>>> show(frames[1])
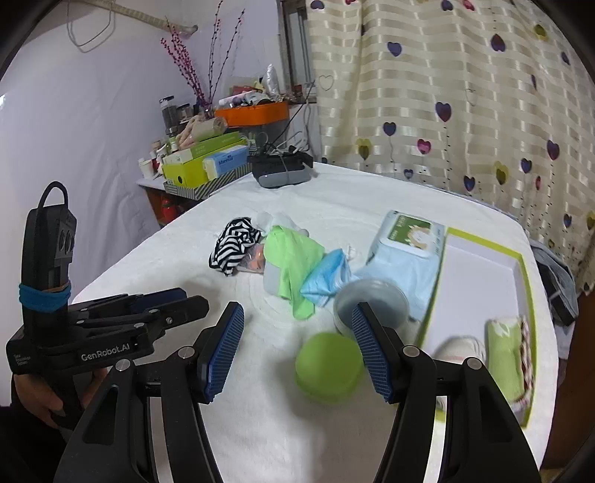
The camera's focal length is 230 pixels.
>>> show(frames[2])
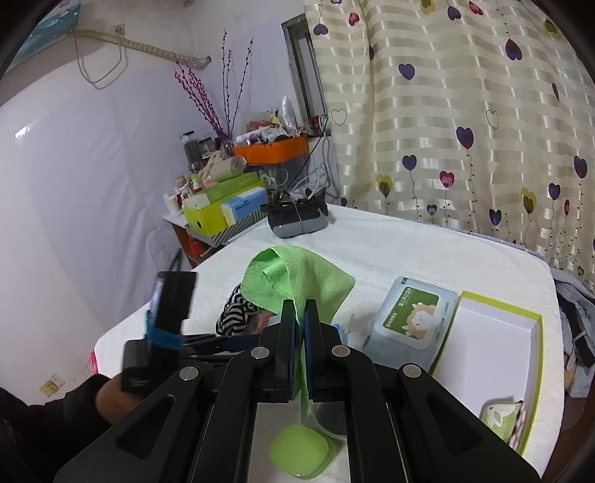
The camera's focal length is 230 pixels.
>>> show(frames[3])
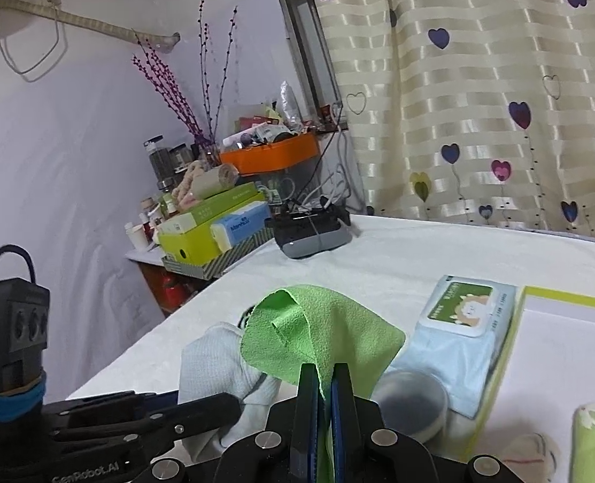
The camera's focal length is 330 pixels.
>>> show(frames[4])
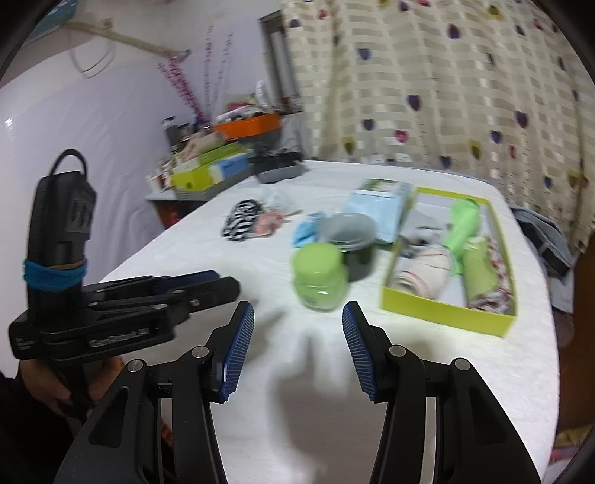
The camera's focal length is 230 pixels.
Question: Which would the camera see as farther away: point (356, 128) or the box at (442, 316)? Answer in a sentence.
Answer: Of the two, point (356, 128) and the box at (442, 316), the farther is point (356, 128).

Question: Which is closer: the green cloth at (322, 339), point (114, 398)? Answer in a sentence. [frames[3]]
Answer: The nearer to the camera, of the green cloth at (322, 339) and point (114, 398), is the green cloth at (322, 339).

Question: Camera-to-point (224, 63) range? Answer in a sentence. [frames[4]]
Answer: The distance from the camera to point (224, 63) comes out to 84.5 centimetres.

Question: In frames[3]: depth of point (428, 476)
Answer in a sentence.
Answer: The distance from the camera to point (428, 476) is 5.4 centimetres.

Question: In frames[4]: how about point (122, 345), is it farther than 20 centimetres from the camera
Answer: no

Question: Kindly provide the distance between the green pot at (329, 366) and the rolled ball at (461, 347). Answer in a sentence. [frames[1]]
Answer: A string stretched from the green pot at (329, 366) to the rolled ball at (461, 347) would measure 12.1 centimetres.

